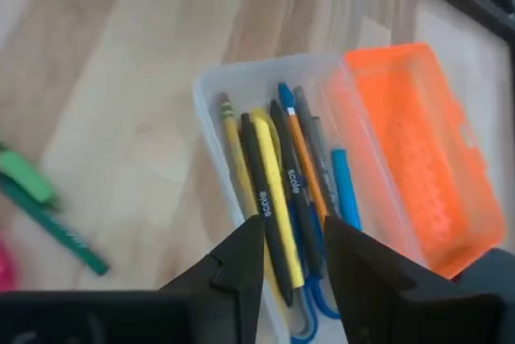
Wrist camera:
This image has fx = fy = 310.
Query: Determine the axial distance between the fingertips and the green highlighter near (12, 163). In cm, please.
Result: Roughly 6.9cm.
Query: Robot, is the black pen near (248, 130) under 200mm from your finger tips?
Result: Yes.
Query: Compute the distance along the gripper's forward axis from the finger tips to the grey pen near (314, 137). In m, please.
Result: Roughly 0.157m.
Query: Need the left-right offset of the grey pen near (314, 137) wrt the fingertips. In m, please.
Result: Right 0.030m.
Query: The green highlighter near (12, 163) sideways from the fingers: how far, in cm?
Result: Left 15.3cm.
